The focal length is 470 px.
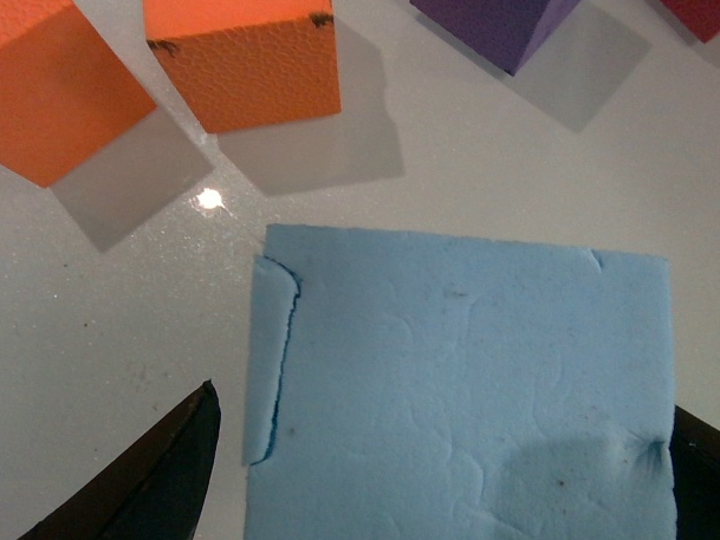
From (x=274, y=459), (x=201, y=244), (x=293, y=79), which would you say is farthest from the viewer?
(x=201, y=244)

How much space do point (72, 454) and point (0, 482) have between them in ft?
0.095

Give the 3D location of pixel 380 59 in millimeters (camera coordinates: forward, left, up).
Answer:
(215, -9, 95)

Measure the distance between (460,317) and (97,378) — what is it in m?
0.173

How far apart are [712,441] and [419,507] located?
5.5cm

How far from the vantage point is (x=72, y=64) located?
0.162 meters

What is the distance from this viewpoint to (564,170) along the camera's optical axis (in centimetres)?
20.6

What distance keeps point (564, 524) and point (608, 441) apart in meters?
0.013

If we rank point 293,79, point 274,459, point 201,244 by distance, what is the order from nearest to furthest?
point 274,459 < point 293,79 < point 201,244

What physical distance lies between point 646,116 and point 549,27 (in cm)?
5.9

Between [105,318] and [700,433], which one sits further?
[105,318]

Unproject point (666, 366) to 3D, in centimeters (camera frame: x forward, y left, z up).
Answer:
(6.9, -4.5, -1.4)

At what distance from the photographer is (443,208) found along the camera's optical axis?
0.201 metres

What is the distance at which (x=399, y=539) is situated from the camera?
6.2 centimetres

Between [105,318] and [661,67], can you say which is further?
[661,67]

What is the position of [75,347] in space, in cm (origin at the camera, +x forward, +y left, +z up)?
(19.0, 11.6, -3.2)

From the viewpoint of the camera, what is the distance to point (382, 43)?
21.7cm

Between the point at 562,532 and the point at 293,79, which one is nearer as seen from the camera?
the point at 562,532

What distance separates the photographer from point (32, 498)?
178 millimetres

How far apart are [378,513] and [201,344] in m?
0.144

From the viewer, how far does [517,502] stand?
64mm

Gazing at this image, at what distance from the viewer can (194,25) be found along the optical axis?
5.66 inches

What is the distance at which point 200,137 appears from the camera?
0.682ft
